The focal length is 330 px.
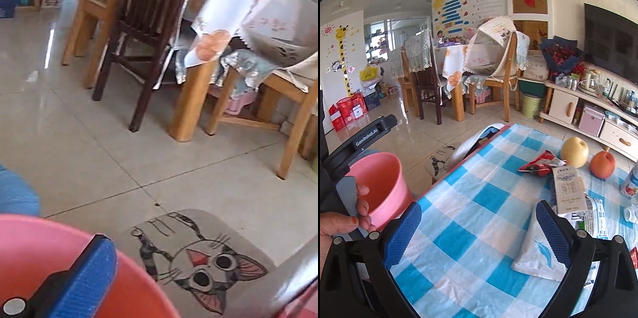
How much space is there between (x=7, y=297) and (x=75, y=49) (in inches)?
78.09

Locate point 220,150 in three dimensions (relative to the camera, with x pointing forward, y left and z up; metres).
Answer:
(1.476, -0.278, 0.038)

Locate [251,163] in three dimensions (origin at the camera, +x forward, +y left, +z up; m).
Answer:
(1.452, -0.421, -0.022)

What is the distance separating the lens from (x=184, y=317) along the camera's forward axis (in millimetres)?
440

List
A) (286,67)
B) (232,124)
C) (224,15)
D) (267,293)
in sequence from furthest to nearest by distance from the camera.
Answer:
1. (232,124)
2. (286,67)
3. (224,15)
4. (267,293)

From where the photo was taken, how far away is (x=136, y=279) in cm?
21.5

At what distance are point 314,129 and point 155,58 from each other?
0.912 m

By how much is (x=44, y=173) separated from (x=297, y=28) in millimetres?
1136

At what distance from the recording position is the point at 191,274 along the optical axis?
521 millimetres

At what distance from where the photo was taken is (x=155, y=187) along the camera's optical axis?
3.774ft

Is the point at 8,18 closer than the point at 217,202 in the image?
No

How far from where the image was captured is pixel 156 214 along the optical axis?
3.377 feet

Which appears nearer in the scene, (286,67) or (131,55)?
(286,67)

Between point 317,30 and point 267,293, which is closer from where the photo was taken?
point 267,293

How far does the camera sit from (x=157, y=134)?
57.69 inches

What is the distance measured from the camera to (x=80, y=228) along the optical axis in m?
0.911

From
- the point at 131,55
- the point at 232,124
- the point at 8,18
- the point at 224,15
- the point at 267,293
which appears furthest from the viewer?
the point at 8,18

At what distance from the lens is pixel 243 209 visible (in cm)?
114.9

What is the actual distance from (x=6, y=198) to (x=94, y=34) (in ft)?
6.201

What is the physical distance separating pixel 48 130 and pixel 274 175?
3.290 ft

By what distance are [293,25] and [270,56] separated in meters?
0.178

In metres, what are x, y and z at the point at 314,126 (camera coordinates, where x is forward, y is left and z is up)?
(1.556, -0.798, 0.168)

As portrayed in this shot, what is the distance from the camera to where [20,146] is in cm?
116.0
